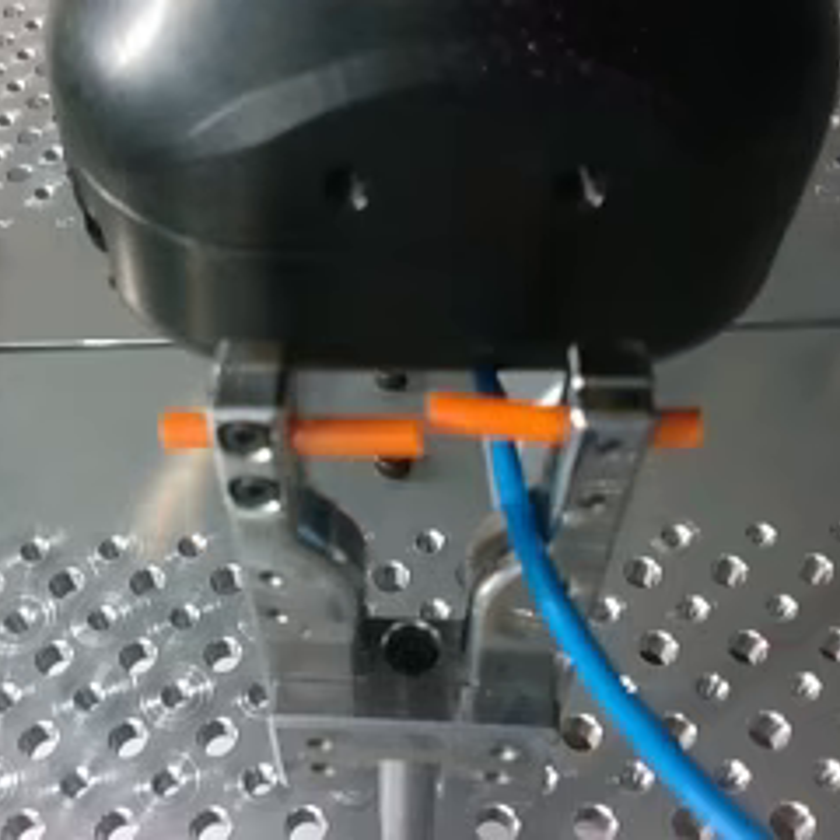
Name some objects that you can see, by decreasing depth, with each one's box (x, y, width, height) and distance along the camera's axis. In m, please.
black bolt: [382, 623, 59, 53]; 0.117 m
black bolt: [228, 476, 52, 35]; 0.086 m
black bolt: [217, 420, 53, 35]; 0.080 m

